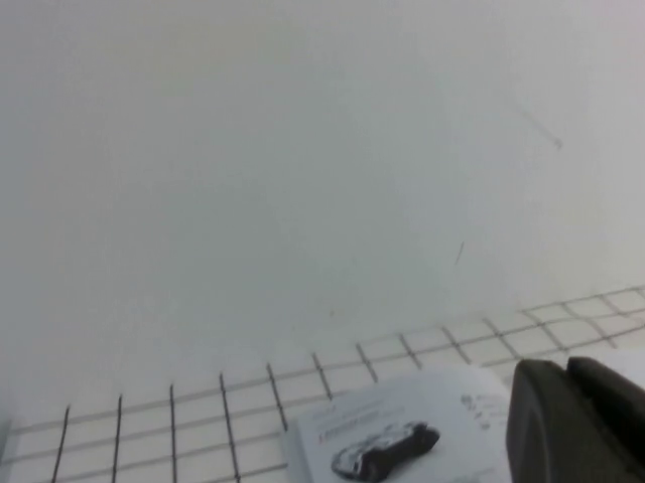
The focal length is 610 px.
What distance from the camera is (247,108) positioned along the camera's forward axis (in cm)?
51.3

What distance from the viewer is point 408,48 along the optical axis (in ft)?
1.733

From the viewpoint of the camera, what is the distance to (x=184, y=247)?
55.1 cm

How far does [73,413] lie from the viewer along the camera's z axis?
0.593 m

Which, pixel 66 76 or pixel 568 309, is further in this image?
pixel 568 309

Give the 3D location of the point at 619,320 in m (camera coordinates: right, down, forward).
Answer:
(0.311, 0.074, 0.636)

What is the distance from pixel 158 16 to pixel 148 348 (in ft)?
0.991

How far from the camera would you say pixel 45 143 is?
1.587 feet

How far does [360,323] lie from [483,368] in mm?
140

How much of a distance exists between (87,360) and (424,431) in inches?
12.59

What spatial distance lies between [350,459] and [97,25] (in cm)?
37.6

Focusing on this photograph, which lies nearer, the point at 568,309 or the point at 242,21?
the point at 242,21

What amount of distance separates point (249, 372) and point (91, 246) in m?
0.203

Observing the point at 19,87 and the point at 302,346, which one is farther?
the point at 302,346

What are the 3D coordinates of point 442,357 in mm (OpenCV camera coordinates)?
(125, 109, 614)

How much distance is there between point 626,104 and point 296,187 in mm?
342

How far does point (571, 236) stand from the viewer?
66.4 centimetres

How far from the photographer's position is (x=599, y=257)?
686mm

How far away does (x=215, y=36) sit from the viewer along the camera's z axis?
482 millimetres

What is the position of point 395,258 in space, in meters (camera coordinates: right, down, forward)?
(0.078, 0.009, 0.618)

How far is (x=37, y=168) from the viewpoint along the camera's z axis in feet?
1.608
